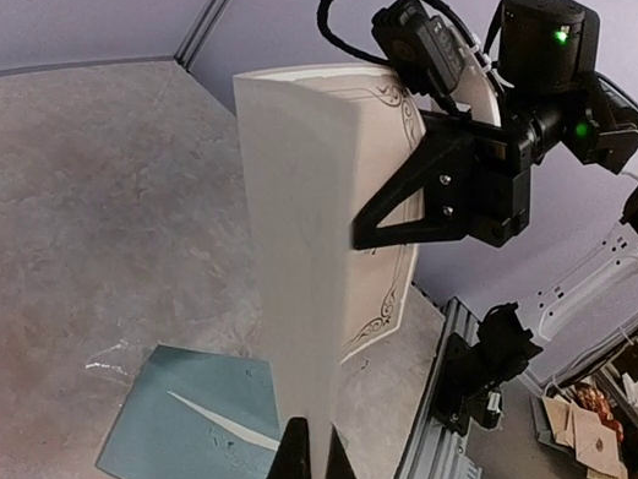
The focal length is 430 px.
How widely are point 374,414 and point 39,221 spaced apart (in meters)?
0.423

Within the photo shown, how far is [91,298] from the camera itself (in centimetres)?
35.7

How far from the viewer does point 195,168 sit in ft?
1.914

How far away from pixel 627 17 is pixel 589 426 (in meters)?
0.745

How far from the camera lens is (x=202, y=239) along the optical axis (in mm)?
502

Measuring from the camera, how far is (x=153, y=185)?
507 mm

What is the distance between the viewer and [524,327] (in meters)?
0.516

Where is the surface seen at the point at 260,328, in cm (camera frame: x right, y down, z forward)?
(-6.4, 9.8, 46.5)

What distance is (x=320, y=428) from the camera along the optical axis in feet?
0.284

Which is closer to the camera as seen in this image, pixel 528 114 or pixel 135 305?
pixel 528 114

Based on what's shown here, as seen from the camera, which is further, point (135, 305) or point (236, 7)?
point (236, 7)

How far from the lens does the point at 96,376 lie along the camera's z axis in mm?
313

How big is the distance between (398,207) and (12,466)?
1.031 feet

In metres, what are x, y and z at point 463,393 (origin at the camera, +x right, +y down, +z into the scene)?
(0.211, 0.225, 0.582)

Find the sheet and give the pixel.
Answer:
(296, 230)

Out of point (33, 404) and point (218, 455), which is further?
point (218, 455)

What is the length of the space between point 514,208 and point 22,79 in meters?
0.600

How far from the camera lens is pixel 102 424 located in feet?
0.950
